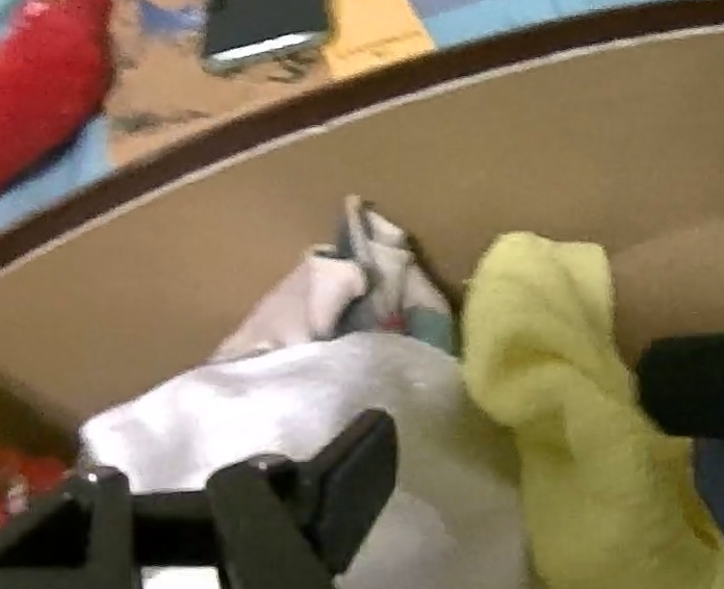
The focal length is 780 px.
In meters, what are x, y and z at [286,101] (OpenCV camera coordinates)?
(-0.024, -0.056, 0.225)

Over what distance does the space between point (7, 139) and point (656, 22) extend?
334 millimetres

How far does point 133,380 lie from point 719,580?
199 millimetres

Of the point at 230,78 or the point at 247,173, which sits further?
the point at 230,78

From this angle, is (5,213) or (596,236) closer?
(596,236)

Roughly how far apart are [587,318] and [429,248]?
61mm

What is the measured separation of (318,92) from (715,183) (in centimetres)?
16.1

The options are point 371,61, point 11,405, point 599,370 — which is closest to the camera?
point 599,370

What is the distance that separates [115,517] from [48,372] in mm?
177

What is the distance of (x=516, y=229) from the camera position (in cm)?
27.3

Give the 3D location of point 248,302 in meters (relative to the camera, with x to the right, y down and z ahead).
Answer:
(-0.039, 0.003, 0.259)

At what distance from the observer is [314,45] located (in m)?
0.395

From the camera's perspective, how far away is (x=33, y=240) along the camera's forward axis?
8.66 inches

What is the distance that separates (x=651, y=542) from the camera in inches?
6.73

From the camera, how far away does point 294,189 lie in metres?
0.238

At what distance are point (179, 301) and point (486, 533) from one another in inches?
4.81

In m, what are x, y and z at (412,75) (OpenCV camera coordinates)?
(0.014, -0.066, 0.228)

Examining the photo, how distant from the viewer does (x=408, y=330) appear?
0.768 feet

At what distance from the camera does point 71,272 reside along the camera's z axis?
22.9 centimetres

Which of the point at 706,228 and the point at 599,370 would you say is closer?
the point at 599,370

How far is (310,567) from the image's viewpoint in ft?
0.263

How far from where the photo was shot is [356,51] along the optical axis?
15.33 inches

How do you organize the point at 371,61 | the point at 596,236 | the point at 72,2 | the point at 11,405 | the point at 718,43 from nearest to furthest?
1. the point at 718,43
2. the point at 11,405
3. the point at 596,236
4. the point at 371,61
5. the point at 72,2
